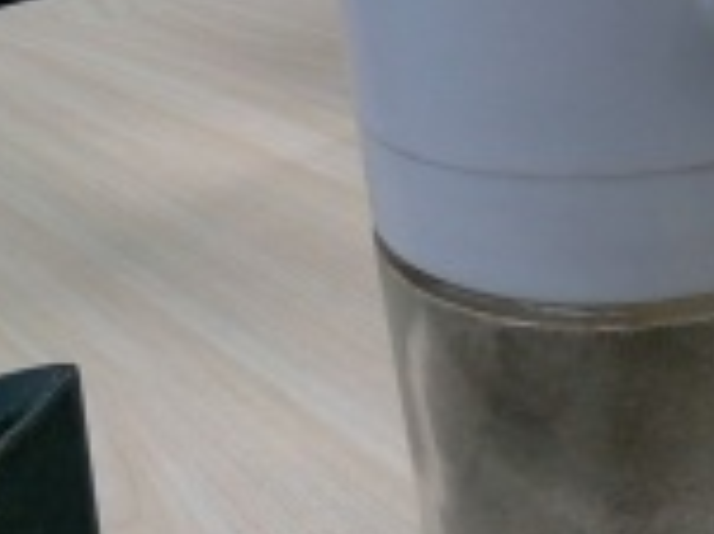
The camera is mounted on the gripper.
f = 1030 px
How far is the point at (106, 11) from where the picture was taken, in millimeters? 519 mm.
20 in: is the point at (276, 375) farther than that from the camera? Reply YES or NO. NO.
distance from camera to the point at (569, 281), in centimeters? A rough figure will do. 11 cm.
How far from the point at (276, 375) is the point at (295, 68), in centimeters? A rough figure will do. 21 cm.
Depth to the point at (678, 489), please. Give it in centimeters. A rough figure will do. 12 cm.
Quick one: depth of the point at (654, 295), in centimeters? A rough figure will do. 11 cm.
